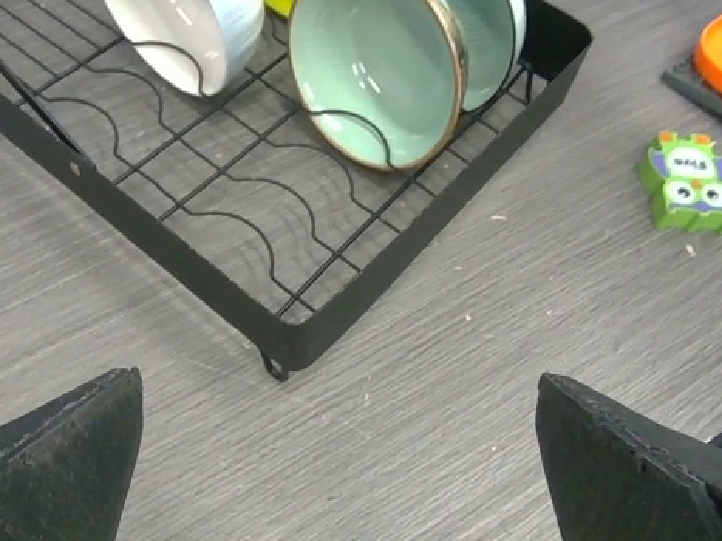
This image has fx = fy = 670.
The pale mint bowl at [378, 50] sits 31 cm from the gripper's fingertips.
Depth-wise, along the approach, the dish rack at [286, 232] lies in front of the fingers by 22 cm.
